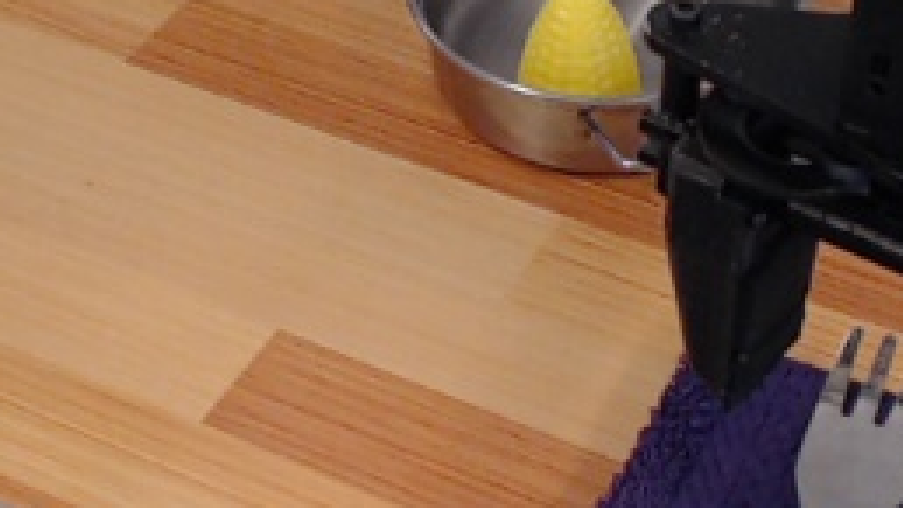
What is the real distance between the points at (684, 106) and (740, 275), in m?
0.028
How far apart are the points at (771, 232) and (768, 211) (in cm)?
1.1
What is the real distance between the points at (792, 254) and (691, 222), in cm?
2.7
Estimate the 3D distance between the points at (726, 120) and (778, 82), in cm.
1.4
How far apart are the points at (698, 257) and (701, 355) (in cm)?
2.3
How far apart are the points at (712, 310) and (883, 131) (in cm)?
5.3
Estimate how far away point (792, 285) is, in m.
0.363
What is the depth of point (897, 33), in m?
0.294
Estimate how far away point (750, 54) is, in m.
0.325
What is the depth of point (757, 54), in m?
0.325
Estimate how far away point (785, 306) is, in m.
0.364
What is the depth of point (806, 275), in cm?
36.7
